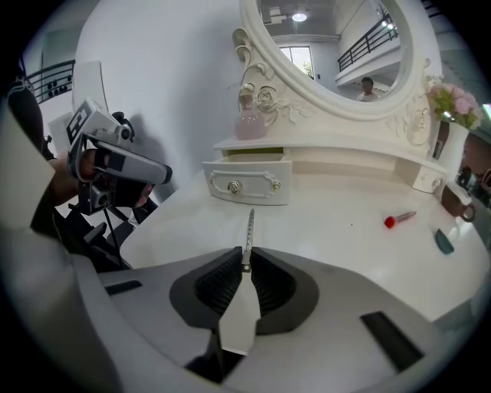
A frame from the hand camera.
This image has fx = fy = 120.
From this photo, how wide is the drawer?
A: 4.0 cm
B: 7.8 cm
B

